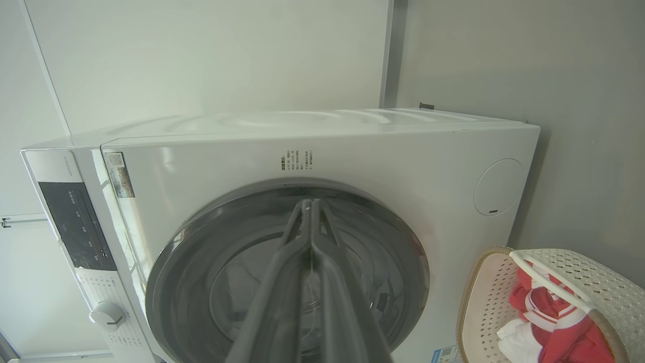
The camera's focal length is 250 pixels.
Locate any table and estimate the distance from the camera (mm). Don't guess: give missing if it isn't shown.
missing
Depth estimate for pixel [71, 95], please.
approx. 782 mm
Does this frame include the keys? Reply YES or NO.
NO
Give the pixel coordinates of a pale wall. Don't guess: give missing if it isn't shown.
[201, 60]
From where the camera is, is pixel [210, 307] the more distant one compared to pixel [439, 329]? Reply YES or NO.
NO
